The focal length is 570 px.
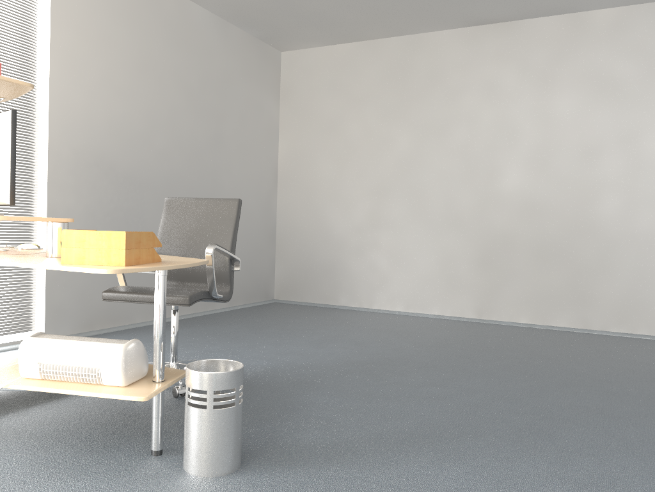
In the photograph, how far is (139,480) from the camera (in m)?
1.94

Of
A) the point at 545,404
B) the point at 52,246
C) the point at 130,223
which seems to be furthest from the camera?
the point at 130,223

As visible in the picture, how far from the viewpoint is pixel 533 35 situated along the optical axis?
5.49 m

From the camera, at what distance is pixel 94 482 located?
1912 millimetres

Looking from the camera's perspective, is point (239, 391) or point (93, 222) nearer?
point (239, 391)

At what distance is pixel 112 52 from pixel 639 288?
16.3 feet

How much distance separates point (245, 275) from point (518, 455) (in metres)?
4.39

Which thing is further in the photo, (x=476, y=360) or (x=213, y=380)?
(x=476, y=360)

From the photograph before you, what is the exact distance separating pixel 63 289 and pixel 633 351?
4.41 meters

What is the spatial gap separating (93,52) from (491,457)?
399 cm

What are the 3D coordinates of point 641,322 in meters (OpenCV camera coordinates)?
(2.83, 0.69, 5.11)

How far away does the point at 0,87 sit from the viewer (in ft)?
8.21

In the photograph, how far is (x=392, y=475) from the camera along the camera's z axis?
6.71ft

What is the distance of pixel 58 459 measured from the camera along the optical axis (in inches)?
82.4

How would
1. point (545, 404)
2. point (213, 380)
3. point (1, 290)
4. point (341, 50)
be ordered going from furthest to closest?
point (341, 50)
point (1, 290)
point (545, 404)
point (213, 380)

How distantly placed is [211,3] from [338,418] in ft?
14.1

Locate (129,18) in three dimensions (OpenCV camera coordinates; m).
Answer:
(-1.63, -1.87, 4.68)

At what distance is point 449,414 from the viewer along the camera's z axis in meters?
2.76

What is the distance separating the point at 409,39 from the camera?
6060 millimetres

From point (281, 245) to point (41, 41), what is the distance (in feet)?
11.3

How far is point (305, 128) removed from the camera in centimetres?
664

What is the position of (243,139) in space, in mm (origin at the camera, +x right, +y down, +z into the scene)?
(-914, -1157, 6162)

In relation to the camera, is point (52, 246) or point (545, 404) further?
point (545, 404)
